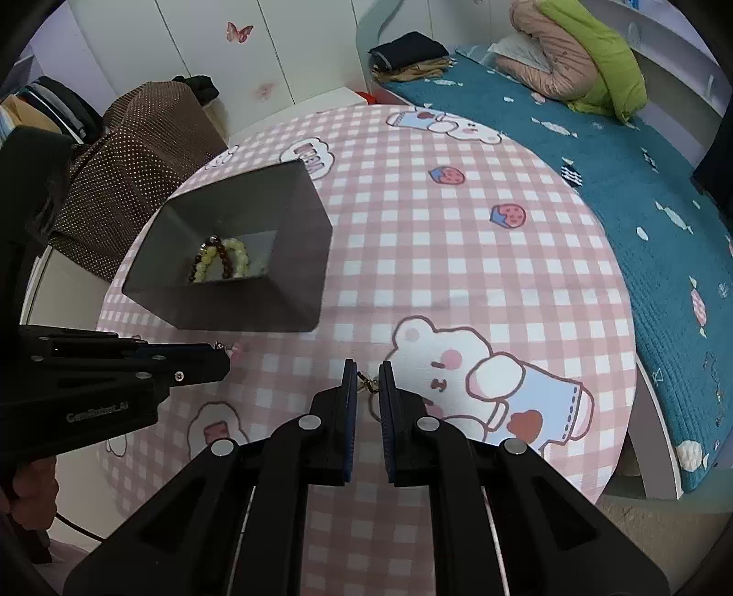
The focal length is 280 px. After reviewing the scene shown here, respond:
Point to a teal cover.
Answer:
(642, 193)

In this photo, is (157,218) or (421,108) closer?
(157,218)

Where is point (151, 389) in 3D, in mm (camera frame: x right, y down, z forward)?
(-75, 32, 74)

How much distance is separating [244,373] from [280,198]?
0.130 metres

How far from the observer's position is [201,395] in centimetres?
17.5

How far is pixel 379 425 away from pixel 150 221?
16.09 inches

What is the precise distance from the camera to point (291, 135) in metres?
0.318

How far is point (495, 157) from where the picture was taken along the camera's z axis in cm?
22.6

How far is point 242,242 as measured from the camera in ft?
0.745

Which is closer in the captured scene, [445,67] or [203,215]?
[203,215]

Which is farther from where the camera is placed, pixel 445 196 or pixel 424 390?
pixel 445 196

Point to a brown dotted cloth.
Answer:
(138,156)

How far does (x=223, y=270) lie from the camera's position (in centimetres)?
21.9

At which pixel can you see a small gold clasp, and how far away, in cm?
[369, 383], 15.9 cm

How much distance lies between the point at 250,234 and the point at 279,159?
0.120 m

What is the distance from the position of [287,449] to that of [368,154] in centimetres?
27.0

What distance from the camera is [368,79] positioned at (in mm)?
1090

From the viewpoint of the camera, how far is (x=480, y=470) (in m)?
0.063

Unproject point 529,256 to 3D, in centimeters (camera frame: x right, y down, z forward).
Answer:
(11.5, -3.0, 17.4)

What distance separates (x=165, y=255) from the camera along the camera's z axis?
0.654 feet
